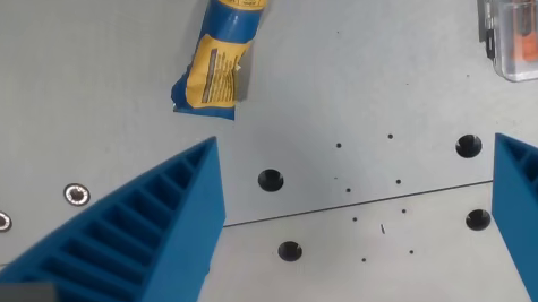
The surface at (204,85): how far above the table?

Its height is 32 mm.

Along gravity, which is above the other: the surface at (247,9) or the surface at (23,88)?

It's the surface at (247,9).

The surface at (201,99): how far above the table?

It's 31 mm up.

